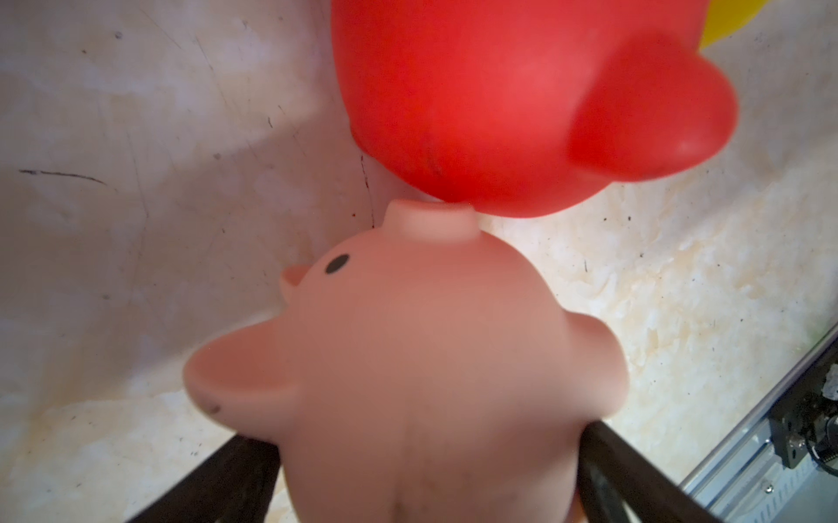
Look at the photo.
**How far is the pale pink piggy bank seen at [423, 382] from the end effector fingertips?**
Around 39 millimetres.

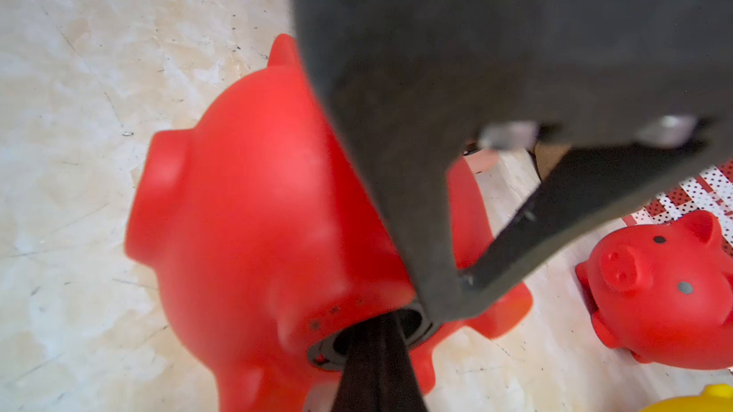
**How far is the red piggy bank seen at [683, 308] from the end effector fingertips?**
Around 254 millimetres.

